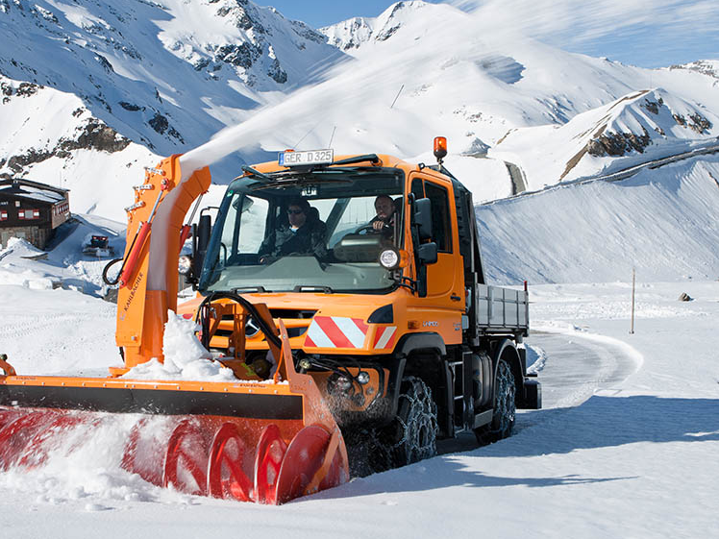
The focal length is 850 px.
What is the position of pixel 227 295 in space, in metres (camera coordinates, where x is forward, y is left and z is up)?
(6.48, 1.02, -0.20)

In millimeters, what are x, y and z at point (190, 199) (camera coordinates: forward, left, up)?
(6849, 1376, 572)

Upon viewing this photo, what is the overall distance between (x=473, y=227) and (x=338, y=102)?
6.64ft

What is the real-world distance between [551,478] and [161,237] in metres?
3.66

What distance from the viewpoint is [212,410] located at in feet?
18.3

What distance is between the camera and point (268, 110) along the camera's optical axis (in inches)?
341

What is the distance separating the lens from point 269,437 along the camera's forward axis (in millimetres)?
5369

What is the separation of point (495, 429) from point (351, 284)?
380 cm

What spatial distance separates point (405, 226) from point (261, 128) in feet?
4.85

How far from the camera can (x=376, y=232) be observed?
731cm

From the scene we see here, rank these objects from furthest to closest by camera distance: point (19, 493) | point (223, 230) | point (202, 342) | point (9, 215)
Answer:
point (9, 215) > point (223, 230) > point (202, 342) > point (19, 493)

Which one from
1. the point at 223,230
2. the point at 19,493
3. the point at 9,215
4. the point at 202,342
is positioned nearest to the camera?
the point at 19,493

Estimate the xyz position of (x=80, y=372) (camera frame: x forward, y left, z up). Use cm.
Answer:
(1860, 619, -228)

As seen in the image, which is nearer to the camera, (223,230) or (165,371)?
(165,371)

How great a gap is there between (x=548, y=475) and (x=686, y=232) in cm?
7326

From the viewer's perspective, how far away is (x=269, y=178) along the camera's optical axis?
307 inches

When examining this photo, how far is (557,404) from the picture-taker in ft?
44.3

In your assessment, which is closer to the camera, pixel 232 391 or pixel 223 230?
pixel 232 391

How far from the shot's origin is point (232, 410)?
218 inches

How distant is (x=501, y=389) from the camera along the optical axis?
9997 mm

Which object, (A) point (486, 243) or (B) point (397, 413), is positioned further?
(A) point (486, 243)

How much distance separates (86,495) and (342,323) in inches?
90.9

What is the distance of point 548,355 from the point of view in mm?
23255
